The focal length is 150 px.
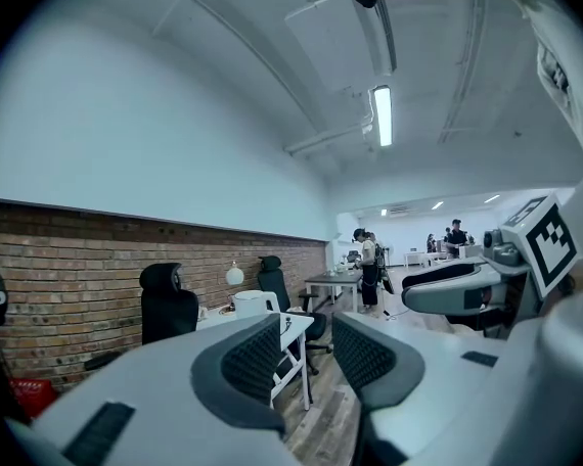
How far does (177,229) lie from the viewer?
990 mm

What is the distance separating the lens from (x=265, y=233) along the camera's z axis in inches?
64.87

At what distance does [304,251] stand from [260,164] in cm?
151.1

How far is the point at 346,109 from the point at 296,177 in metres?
1.255

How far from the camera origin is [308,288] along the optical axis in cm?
215.3

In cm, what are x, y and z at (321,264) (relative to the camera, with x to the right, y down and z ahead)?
(62.1, 64.8, 311.1)

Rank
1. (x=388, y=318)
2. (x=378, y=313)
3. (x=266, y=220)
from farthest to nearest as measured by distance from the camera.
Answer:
1. (x=378, y=313)
2. (x=388, y=318)
3. (x=266, y=220)

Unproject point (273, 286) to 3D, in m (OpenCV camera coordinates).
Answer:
(-0.186, 0.542, 1.509)

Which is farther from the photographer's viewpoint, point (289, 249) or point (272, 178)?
point (289, 249)

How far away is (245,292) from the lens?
66.8 cm

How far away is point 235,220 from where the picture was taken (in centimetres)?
130.3

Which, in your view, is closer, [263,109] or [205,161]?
[205,161]

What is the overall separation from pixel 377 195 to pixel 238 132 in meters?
2.706

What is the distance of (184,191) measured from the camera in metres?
0.939

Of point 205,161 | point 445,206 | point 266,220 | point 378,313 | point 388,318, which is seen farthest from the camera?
point 445,206

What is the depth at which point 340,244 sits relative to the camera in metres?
3.955

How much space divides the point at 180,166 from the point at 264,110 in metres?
1.474

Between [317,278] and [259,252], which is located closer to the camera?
[259,252]

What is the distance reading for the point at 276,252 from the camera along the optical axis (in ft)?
6.292

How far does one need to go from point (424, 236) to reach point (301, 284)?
5.401m

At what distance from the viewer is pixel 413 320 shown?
1638 millimetres

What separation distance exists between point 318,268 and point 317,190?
155.0 centimetres

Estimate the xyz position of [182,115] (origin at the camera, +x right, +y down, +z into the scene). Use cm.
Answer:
(-82.6, -87.9, 88.4)
